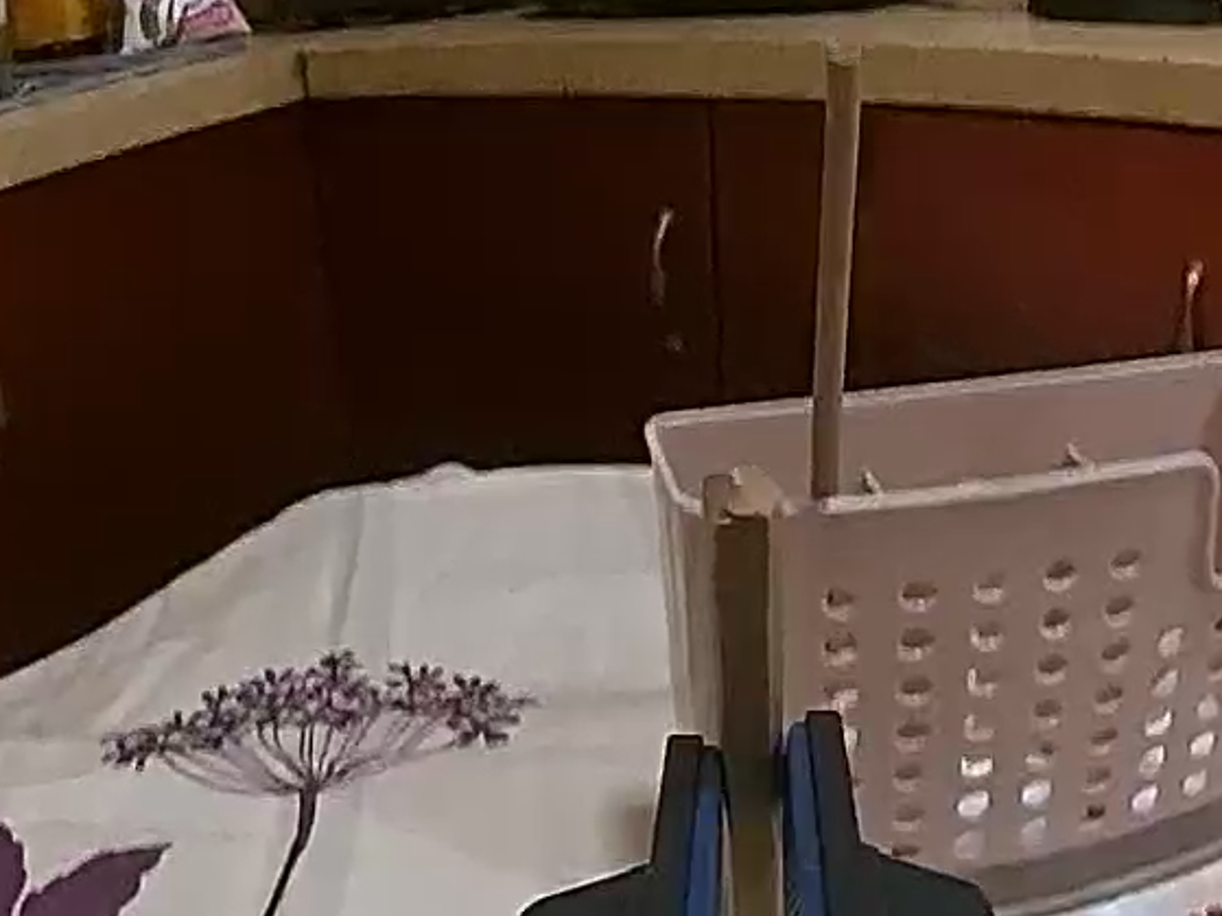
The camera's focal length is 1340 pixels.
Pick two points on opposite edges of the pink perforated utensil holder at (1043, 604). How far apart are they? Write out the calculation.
Physical size ~ 15.6 cm
Edge pixels: (963, 382), (1022, 910)
Size in pixels = sqrt((1022 - 963)**2 + (910 - 382)**2) = 531 px
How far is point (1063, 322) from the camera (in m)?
0.81
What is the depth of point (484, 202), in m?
0.98
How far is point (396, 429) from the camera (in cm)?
110.4
